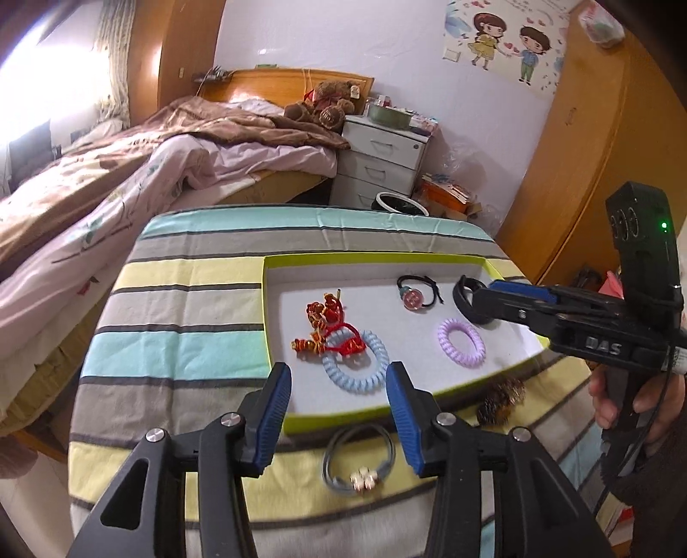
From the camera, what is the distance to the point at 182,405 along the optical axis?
0.149m

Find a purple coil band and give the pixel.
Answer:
(462, 341)

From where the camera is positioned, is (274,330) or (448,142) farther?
(448,142)

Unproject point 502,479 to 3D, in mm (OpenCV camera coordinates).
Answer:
(48, 53, 53)

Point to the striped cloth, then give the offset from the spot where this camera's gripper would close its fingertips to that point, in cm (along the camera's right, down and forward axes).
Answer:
[185,309], offset (-13.9, -2.6, 7.8)

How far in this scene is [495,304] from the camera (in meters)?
0.154

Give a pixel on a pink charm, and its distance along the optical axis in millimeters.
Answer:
(414, 294), 257 millimeters

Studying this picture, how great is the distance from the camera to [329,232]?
33.5cm

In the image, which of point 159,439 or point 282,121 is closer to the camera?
point 159,439

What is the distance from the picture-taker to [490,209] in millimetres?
1421

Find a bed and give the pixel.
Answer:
[129,172]

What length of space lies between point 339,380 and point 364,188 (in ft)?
3.977

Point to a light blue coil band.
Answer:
[357,365]

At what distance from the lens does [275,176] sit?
0.844 metres

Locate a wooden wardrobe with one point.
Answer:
(580, 150)

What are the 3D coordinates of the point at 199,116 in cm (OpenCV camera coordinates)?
(-89.0, -116.3, 118.2)

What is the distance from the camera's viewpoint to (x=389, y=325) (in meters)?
0.241

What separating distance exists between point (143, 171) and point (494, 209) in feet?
5.777

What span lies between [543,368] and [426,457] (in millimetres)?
283

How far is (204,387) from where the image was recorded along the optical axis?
164mm

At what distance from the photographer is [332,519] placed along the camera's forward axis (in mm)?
120

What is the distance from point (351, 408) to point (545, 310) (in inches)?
5.70

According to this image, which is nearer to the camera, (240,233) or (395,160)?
(240,233)
